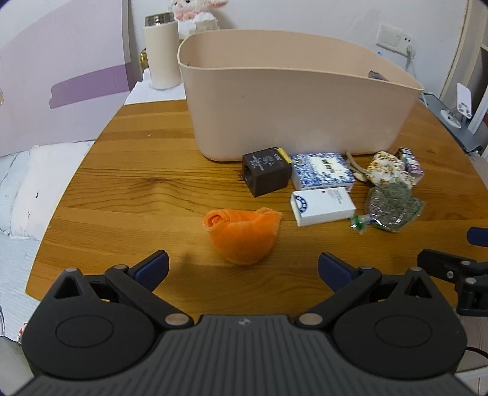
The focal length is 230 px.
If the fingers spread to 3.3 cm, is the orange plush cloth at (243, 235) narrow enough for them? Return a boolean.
False
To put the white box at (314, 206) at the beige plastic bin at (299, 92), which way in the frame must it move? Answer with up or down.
Up
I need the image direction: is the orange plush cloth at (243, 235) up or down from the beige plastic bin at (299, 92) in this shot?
Down
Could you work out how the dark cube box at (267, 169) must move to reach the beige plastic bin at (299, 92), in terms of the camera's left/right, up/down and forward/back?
2.7 cm right / 6.6 cm up / 3.1 cm back
